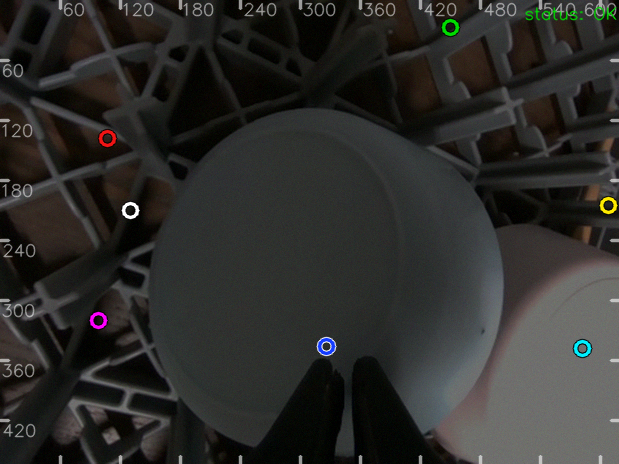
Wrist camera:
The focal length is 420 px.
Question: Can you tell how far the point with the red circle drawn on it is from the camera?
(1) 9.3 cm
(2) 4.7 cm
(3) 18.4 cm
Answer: 3

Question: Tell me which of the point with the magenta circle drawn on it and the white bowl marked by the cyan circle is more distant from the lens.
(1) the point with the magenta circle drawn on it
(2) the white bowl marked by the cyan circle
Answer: 1

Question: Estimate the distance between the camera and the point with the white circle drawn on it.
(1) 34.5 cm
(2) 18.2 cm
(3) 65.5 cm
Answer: 2

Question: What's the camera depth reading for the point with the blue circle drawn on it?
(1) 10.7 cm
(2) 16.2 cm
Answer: 1

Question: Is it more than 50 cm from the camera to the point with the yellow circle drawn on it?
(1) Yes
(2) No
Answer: 2

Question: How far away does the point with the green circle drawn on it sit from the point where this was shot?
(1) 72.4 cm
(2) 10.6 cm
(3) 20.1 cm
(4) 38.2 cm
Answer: 3

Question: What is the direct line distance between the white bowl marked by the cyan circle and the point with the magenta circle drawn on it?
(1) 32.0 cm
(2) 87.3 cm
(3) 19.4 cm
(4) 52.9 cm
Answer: 3

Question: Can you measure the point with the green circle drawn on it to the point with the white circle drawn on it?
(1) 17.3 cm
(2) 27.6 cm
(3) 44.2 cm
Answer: 1

